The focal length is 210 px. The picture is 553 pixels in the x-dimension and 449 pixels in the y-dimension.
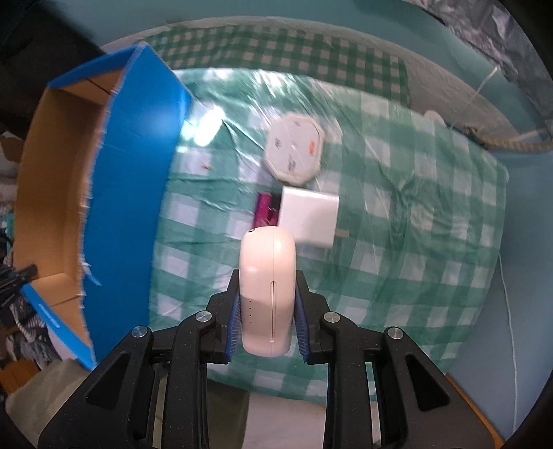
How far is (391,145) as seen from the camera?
19.4 centimetres

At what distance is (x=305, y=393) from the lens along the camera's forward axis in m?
0.21

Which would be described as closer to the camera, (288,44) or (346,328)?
(346,328)

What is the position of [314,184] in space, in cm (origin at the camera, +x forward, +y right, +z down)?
(20.5, 4.6, -3.9)

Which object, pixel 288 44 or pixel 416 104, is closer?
pixel 288 44

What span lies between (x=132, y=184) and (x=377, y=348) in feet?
0.67

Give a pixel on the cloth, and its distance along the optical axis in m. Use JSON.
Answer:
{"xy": [397, 241], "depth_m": 0.197}

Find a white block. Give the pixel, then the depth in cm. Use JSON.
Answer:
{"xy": [309, 215], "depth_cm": 18.0}

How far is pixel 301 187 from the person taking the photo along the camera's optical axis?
8.07 inches

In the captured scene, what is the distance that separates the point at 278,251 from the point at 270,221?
0.330ft

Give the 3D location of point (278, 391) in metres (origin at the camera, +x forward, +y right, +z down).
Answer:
(0.212, 0.014, 0.218)

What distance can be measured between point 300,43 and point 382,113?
562 mm

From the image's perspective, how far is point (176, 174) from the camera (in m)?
0.22

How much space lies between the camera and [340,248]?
0.20m

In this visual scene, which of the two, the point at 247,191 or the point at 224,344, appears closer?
the point at 224,344

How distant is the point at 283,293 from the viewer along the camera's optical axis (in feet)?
0.32

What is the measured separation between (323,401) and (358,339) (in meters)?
0.25

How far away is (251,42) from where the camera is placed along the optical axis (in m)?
0.52

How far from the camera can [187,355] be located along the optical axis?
2.14 inches
